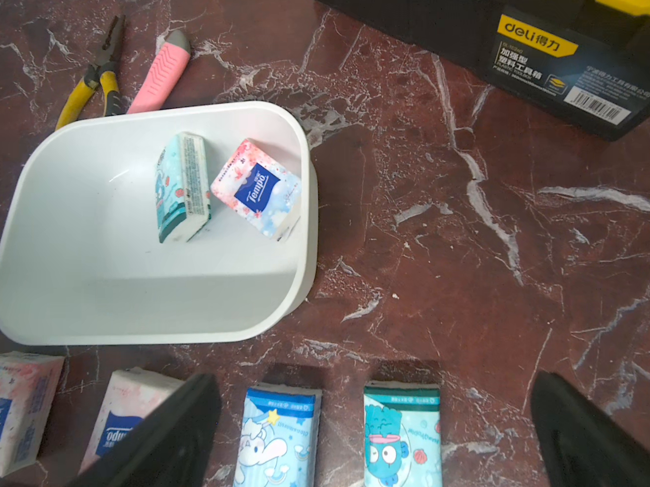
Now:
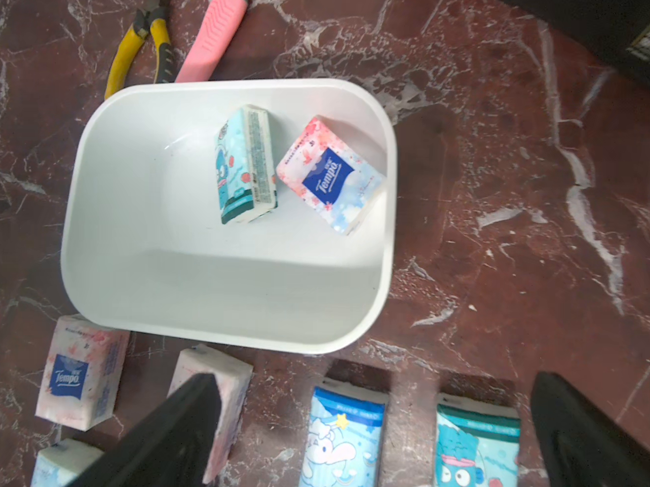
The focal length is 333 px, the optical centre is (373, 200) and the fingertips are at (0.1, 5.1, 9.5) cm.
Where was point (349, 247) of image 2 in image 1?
[279, 252]
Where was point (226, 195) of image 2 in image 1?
[163, 213]
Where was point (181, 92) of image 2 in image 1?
[123, 123]
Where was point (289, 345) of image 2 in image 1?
[212, 336]
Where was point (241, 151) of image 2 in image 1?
[176, 171]
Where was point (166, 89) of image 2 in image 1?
[108, 121]
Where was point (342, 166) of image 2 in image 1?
[269, 177]
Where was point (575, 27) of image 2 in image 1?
[456, 56]
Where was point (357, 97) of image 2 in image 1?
[278, 115]
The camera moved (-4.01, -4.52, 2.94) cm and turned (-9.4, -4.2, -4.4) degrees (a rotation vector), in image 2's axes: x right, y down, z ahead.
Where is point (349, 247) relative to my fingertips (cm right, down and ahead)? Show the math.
In image 1: (279, 252)
Lens distortion: small
With the camera's turn undone = (279, 252) rotated by (9.4, 4.2, 4.4) degrees = (304, 190)
Parallax in y = 190 - 247 = -57 px
Pixels from centre = 190 - 200 = -10 px
Depth = (focal length · move down - pixels from centre · move ahead) / parallax = (333 · (-4.52) - (-10) · 2.94) / (-57) = (-1505.16 - (-29.4)) / (-57) = -1475.76 / (-57) = 25.9 cm
Right of the camera ≈ -1.9 cm
Down from the camera ≈ 3.5 cm
From the fingertips = (right, down, depth) - fingertips = (-1.9, 3.5, 25.9) - (0.1, 5.1, 9.5) = (-2.0, -1.6, 16.4) cm
Would closing now pinch that exact spot? no
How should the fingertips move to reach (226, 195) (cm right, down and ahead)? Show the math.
In image 1: (163, 213)
Lens distortion: small
With the camera's turn undone = (163, 213) rotated by (9.4, 4.2, 4.4) degrees = (195, 144)
Parallax in y = 144 - 195 = -51 px
Pixels from centre = 144 - 200 = -56 px
Depth = (focal length · move down - pixels from centre · move ahead) / parallax = (333 · (-4.52) - (-56) · 2.94) / (-51) = (-1505.16 - (-164.64)) / (-51) = -1340.52 / (-51) = 26.3 cm
Right of the camera = (x - centre x) · depth / focal length = (226 - 373) · 26.3 / 333 = -11.6 cm
Down from the camera = (y - centre y) · depth / focal length = (195 - 200) · 26.3 / 333 = -0.4 cm
From the fingertips = (right, down, depth) - fingertips = (-11.6, -0.4, 26.3) - (0.1, 5.1, 9.5) = (-11.7, -5.5, 16.8) cm
Would closing now pinch that exact spot? no
